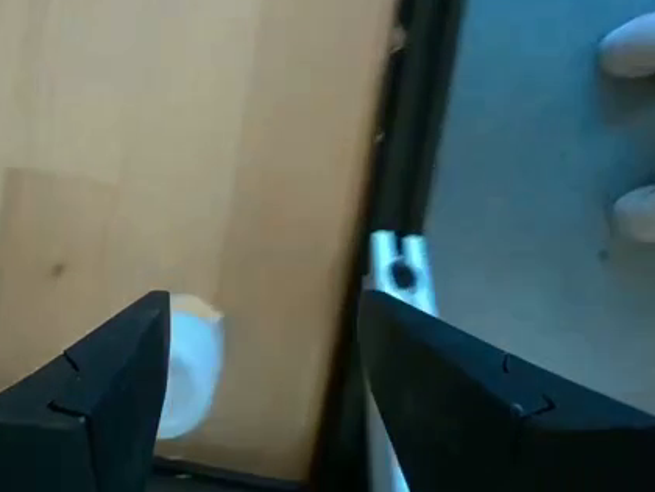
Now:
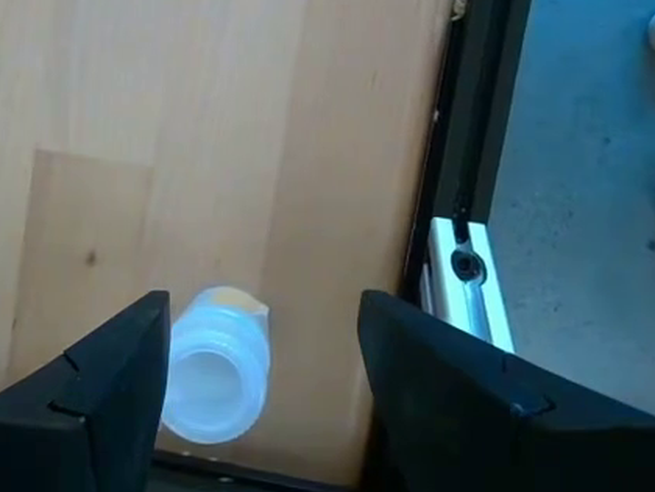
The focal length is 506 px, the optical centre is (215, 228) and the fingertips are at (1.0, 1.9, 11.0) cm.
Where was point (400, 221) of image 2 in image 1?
[345, 235]
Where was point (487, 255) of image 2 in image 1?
[424, 266]
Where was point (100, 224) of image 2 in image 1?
[66, 236]
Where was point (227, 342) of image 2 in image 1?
[181, 347]
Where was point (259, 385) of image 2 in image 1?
[208, 385]
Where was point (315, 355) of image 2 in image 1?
[267, 358]
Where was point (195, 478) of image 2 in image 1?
[158, 476]
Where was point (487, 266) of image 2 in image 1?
[423, 277]
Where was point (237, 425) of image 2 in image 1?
[184, 423]
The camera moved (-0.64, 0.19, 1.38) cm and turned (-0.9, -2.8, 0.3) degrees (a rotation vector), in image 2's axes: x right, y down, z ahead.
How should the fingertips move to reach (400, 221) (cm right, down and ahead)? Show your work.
Match in image 1: (345, 235)
Lens distortion: small
Without the rotation = (345, 235) rotated by (0.9, 2.8, -0.3) degrees = (372, 226)
Parallax in x = 372 - 400 = -28 px
Pixels from centre = 372 - 215 = 157 px
Depth = (focal length * move right - pixels from centre * move ahead) / parallax = (506 * (-0.64) - 157 * 1.38) / (-28) = (-323.84 - 216.66) / (-28) = -540.5 / (-28) = 19.3 cm
Right of the camera = (x - centre x) * depth / focal length = (400 - 215) * 19.3 / 506 = 7.1 cm
Down from the camera = (y - centre y) * depth / focal length = (221 - 228) * 19.3 / 506 = -0.3 cm
From the fingertips = (right, down, depth) - fingertips = (7.1, -0.3, 19.3) - (1.0, 1.9, 11.0) = (6.1, -2.2, 8.3) cm
Would the fingertips close on that exact spot? no
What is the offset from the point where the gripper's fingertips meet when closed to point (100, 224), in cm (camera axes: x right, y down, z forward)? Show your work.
Match in image 1: (66, 236)
Lens distortion: small
Without the rotation = (66, 236) rotated by (0.9, 2.8, -0.3) degrees = (93, 229)
Parallax in x = 93 - 100 = -7 px, too small to triangulate
Estimated depth: about 19.5 cm
Right of the camera = (x - centre x) * depth / focal length = (100 - 215) * 19.5 / 506 = -4.4 cm
Down from the camera = (y - centre y) * depth / focal length = (224 - 228) * 19.5 / 506 = -0.2 cm
From the fingertips = (right, down, depth) - fingertips = (-4.4, -0.2, 19.5) - (1.0, 1.9, 11.0) = (-5.4, -2.1, 8.5) cm
Would the fingertips close on that exact spot? no
